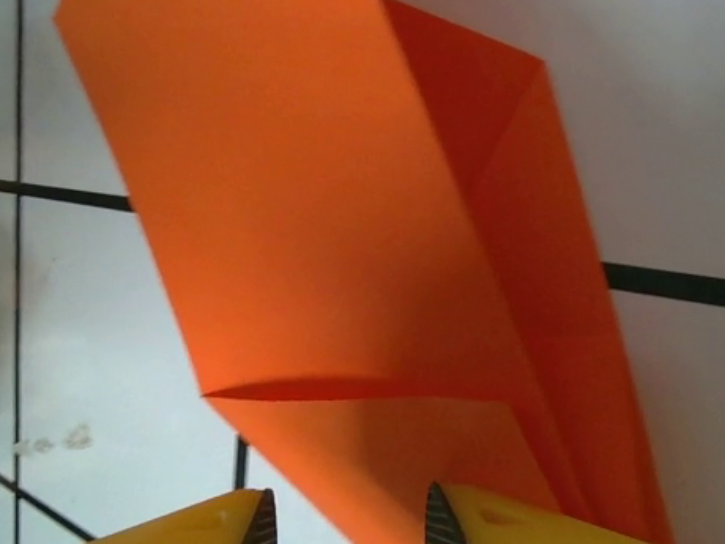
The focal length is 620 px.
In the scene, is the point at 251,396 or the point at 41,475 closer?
the point at 251,396

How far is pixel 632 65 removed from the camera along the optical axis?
93 mm

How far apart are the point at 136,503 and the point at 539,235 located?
0.131m

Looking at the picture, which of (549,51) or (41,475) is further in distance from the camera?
(41,475)

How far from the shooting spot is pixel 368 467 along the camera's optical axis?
11.5 centimetres

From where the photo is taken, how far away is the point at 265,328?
12.7 centimetres

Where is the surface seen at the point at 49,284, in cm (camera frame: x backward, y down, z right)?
(-18.2, 0.4, -9.4)

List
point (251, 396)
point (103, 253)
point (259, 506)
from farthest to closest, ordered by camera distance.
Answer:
point (103, 253) → point (251, 396) → point (259, 506)

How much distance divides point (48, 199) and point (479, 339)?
0.463 ft

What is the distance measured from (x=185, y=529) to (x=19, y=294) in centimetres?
14.8

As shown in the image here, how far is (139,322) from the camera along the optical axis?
0.160 metres

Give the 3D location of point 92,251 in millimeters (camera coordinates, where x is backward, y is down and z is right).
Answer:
(-169, -6, -75)

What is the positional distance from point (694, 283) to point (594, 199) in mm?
19

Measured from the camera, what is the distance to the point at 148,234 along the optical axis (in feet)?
0.487

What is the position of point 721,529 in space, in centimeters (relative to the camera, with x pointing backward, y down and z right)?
(-9.0, 3.7, 5.2)

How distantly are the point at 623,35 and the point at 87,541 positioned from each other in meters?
0.188

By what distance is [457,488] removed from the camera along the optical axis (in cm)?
8.6

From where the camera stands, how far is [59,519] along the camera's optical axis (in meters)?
0.188

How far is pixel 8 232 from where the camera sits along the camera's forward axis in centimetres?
19.3

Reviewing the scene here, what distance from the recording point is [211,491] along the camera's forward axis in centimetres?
14.9

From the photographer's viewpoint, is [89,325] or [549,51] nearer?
[549,51]

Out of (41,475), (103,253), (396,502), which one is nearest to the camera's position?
(396,502)
